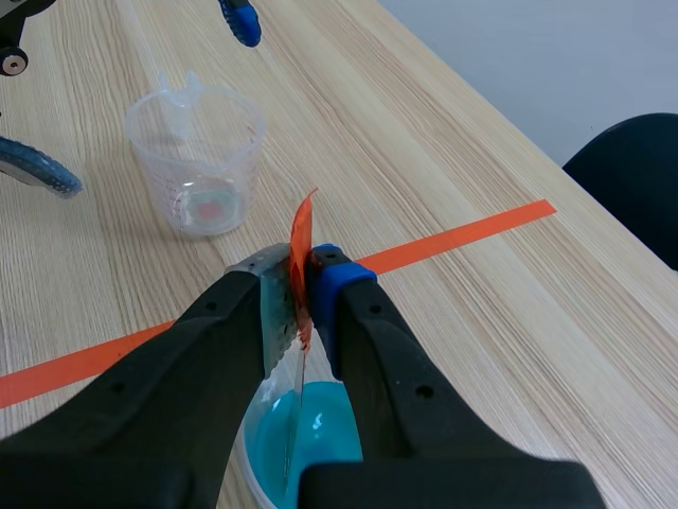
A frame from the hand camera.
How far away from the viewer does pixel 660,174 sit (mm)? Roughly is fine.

Approx. 467 millimeters.

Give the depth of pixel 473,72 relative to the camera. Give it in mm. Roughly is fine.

Approx. 892 millimeters.

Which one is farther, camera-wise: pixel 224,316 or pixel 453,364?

Pixel 453,364.

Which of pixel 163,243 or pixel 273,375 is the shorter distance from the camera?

Pixel 273,375.

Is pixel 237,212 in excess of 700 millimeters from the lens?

No.

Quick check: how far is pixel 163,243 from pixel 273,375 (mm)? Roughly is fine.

Approx. 140 millimeters.

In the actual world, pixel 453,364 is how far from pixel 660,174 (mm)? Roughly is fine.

Approx. 367 millimeters.

